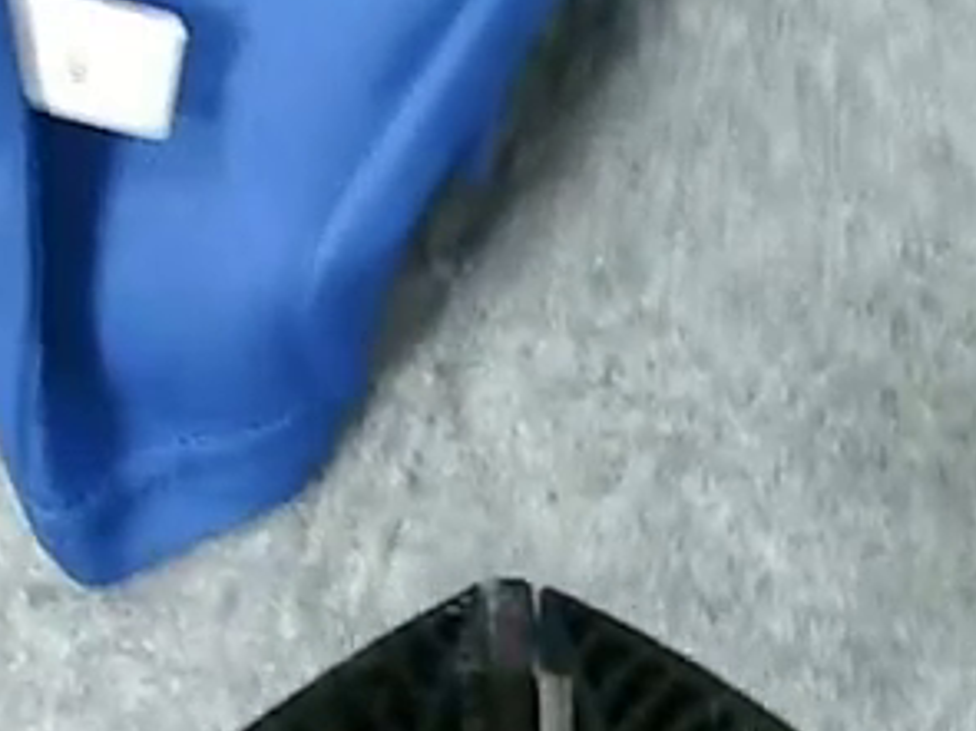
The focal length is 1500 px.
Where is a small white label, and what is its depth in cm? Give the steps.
Pixel: (97, 57)
Endpoints: (14, 41), (178, 81)
Size in the image = sqrt((178 - 14)^2 + (81 - 41)^2) = 169 px
Physical size: about 1.8 cm
Distance = focal length * physical size / size in the image = 1500 * 1.8 / 169 = 16.0 cm
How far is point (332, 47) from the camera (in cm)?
16.6
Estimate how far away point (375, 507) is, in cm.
20.6
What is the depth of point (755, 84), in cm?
20.0
